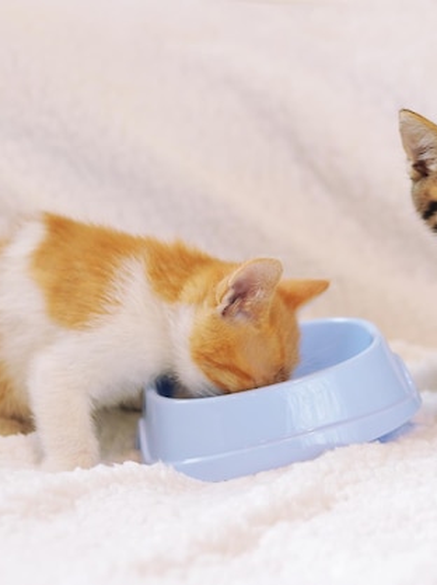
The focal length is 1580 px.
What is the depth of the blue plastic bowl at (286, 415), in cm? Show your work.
Edges: (138, 439), (403, 362)
True size ≈ 14.2 cm
Size in the image = sqrt((403 - 138)^2 + (439 - 362)^2) = 276 px
Depth = focal length * true size / size in the image = 1580 * 14.2 / 276 = 81.3 cm
